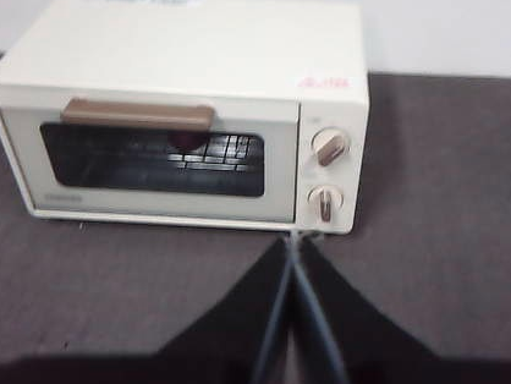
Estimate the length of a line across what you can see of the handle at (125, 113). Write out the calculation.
Physical size: about 13.3 cm
Opposite edges: (63, 110), (211, 119)
Apparent size = sqrt((211 - 63)^2 + (119 - 110)^2) = 148 px
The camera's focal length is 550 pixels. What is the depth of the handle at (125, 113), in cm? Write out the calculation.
Depth = focal length * physical size / apparent size = 550 * 13.3 / 148 = 49.4 cm
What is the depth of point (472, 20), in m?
0.859
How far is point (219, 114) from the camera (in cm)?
51.8
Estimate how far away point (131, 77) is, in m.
0.519
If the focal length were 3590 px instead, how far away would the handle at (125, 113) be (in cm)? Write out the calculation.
Depth = focal length * physical size / apparent size = 3590 * 13.3 / 148 = 322.6 cm
